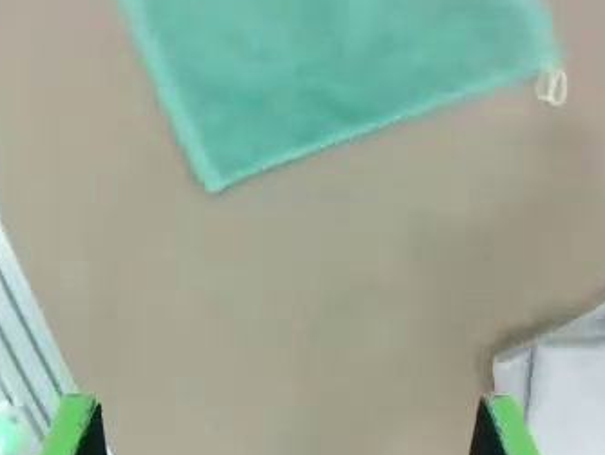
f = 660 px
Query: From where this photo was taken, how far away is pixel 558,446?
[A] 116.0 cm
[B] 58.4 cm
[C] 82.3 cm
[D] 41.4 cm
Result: B
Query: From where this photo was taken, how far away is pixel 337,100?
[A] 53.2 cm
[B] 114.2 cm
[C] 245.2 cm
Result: A
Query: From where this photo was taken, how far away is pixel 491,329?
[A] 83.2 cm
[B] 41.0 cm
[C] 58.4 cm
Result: C
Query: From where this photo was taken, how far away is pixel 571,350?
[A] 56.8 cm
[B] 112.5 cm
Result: A
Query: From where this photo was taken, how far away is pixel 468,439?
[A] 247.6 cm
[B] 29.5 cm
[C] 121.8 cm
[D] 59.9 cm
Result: D
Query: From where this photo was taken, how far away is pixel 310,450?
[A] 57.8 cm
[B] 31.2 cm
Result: A
